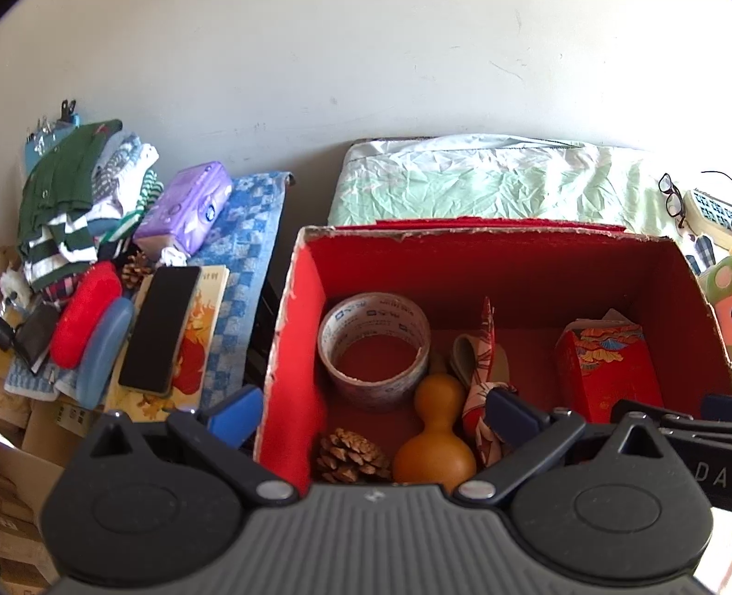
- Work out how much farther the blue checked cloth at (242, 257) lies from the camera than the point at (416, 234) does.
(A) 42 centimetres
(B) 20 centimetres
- (B)
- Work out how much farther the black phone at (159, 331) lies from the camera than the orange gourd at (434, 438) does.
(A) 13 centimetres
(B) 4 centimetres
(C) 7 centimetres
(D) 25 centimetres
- (A)
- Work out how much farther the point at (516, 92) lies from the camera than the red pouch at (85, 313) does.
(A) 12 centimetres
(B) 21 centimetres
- (A)
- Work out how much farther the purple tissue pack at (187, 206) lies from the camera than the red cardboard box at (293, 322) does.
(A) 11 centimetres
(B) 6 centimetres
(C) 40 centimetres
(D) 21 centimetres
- (D)
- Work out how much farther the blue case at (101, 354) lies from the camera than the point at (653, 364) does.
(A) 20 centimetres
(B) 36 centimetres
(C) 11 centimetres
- (C)
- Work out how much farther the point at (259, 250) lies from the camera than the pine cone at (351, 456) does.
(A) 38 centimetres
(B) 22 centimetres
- (B)
